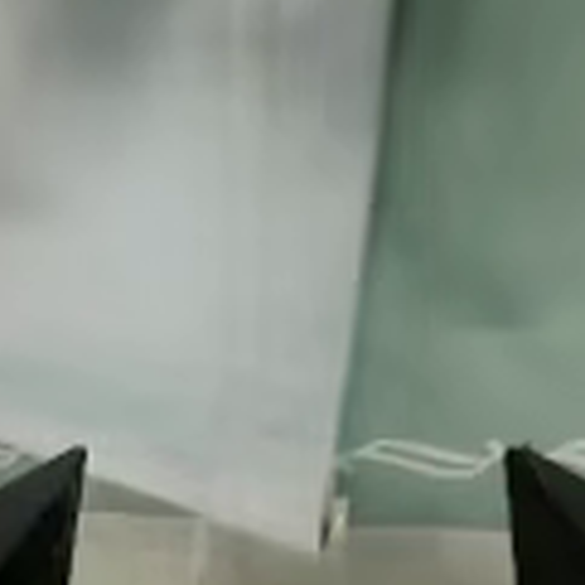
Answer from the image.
In three-dimensional space, how far apart are point (485, 65) and point (485, 553) in centimeters? Return JSON.
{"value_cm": 11.8}
point (519, 118) or point (485, 553) nearer to camera
Return JSON.
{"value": "point (519, 118)"}
point (263, 152) further than 30 cm from cam
Return JSON.
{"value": false}
depth from camera for point (403, 113)
(in centimeters) Return JSON.
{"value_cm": 16.7}
How far away does point (485, 65) sit from the point where this was shot in centimeters? Return JSON.
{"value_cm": 15.7}
How far is point (418, 485) beyond point (336, 99) as seen from the camera in centimeters? Return JSON.
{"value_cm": 5.8}
